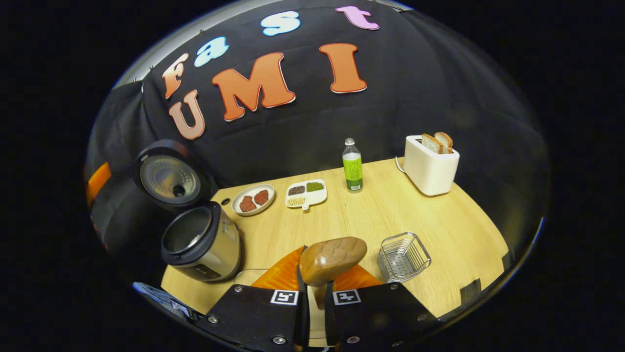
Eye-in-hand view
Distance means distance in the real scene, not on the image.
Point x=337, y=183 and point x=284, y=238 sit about 327 millimeters from each other.
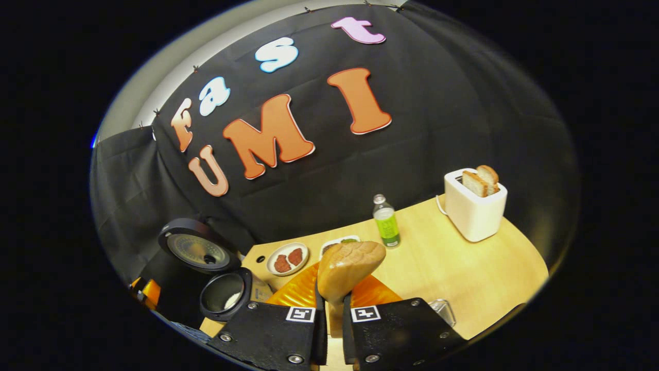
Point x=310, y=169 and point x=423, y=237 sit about 513 millimeters from each other.
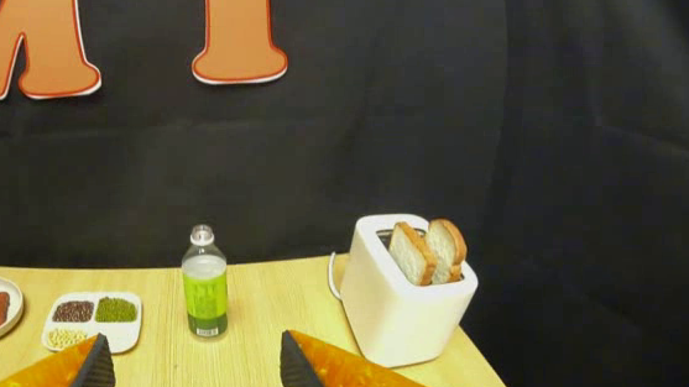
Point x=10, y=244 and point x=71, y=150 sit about 291 millimeters from each other.
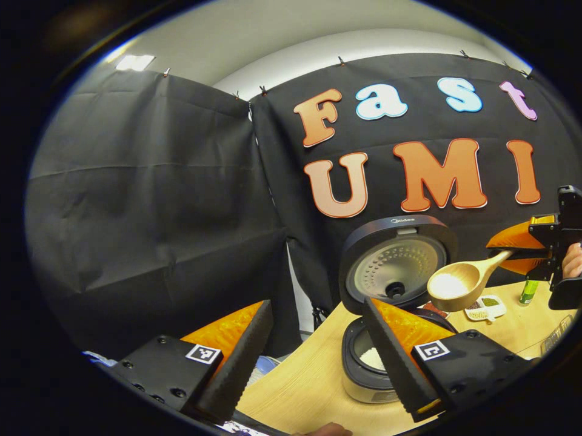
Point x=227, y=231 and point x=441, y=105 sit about 1108 millimeters from each other.
